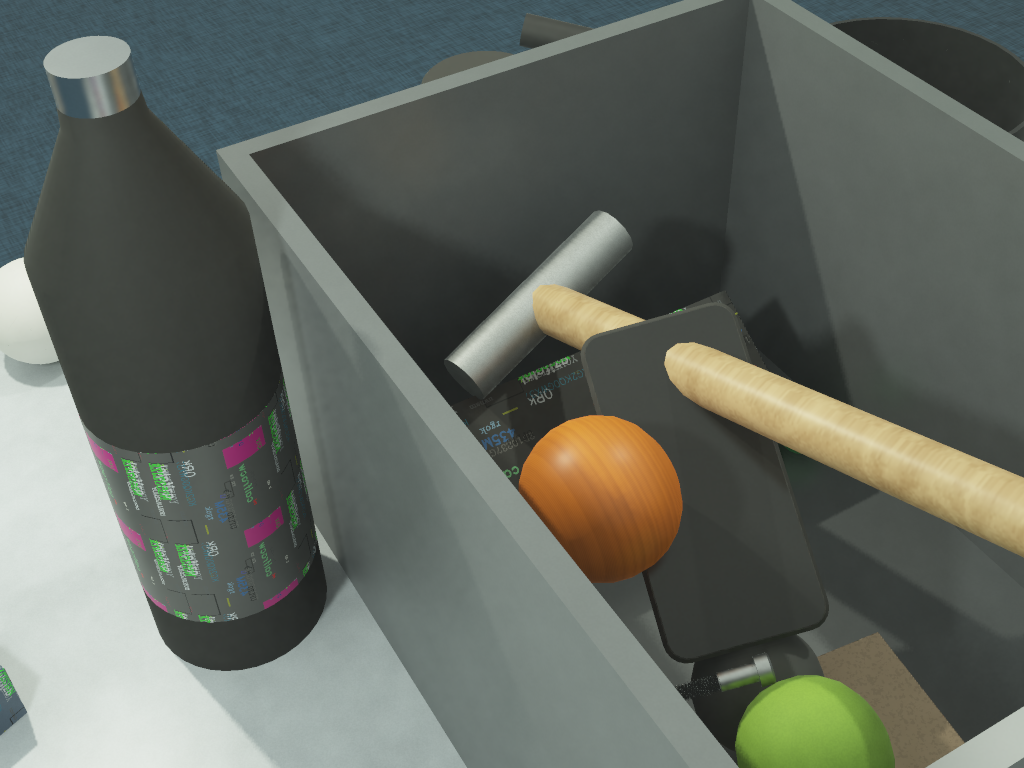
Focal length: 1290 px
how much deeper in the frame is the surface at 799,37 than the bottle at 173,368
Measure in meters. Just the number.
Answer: 0.15
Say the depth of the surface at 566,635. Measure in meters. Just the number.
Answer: 0.40
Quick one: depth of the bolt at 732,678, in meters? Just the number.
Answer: 0.50
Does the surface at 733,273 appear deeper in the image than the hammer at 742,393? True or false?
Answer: True
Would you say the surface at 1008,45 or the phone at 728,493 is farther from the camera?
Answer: surface at 1008,45
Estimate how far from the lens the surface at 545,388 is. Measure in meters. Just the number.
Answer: 0.64
